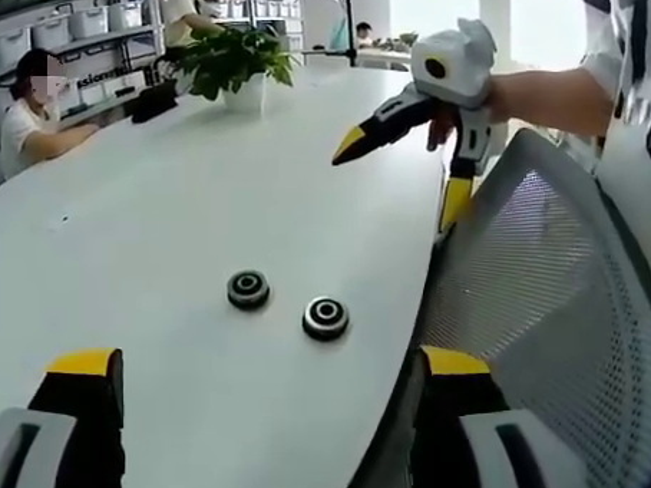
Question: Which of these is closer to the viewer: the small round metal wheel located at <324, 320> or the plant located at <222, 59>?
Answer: the small round metal wheel

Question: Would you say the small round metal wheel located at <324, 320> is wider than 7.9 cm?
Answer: no

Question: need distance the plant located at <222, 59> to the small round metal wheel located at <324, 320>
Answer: 78.3 cm

